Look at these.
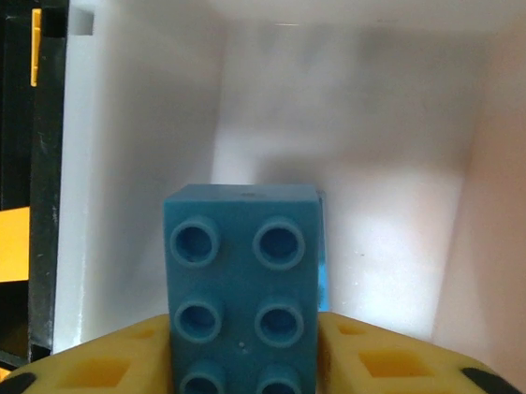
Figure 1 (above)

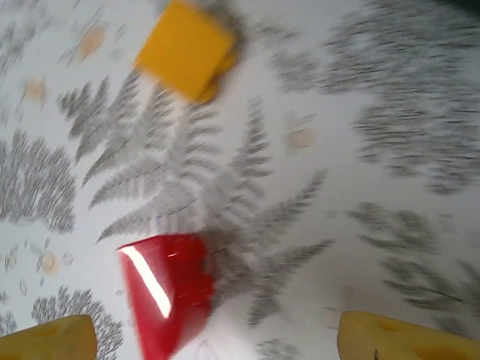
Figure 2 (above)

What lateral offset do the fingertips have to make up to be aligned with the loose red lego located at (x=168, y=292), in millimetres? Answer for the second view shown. left 17 millimeters
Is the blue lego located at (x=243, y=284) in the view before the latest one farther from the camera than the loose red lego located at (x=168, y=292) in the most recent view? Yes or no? no
